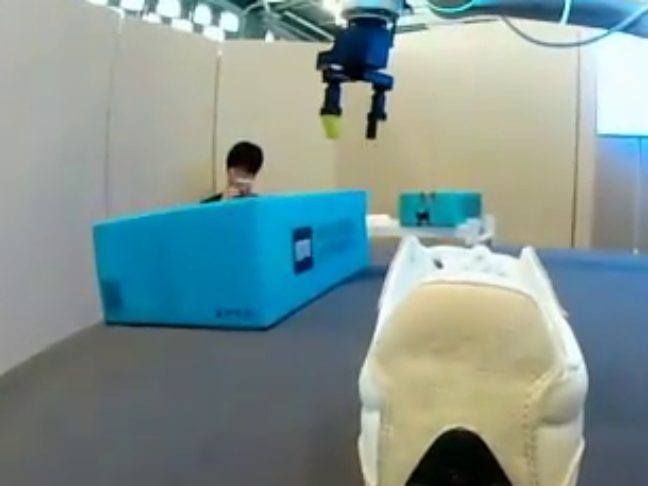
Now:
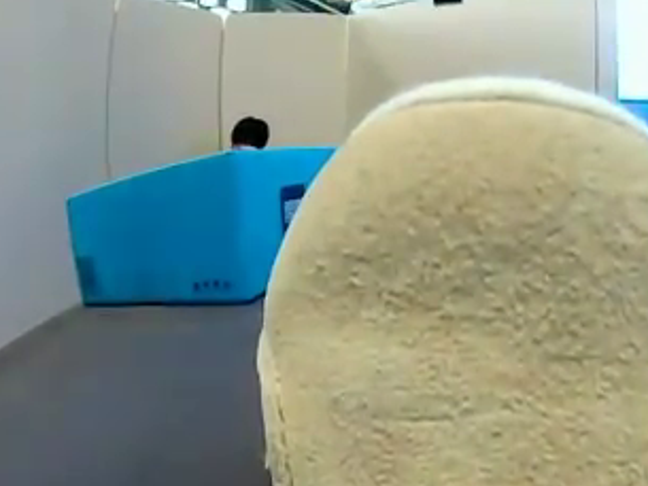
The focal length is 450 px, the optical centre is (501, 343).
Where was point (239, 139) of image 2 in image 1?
[233, 162]
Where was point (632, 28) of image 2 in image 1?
[612, 66]
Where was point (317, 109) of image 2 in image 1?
[310, 137]
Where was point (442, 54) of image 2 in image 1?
[430, 86]
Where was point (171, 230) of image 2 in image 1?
[195, 262]
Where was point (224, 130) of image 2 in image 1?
[218, 153]
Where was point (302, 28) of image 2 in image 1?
[295, 57]
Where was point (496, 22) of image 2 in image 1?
[484, 58]
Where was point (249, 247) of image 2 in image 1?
[266, 281]
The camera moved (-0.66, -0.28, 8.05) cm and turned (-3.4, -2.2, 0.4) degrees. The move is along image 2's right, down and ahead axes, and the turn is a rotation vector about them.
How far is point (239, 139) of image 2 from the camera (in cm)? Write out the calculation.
In image 1: (233, 162)
Lens distortion: too large to triangulate
Estimated depth ≈ 178.5 cm
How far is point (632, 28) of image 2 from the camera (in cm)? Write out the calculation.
In image 1: (612, 66)
Lens distortion: too large to triangulate
Estimated depth ≈ 160.7 cm
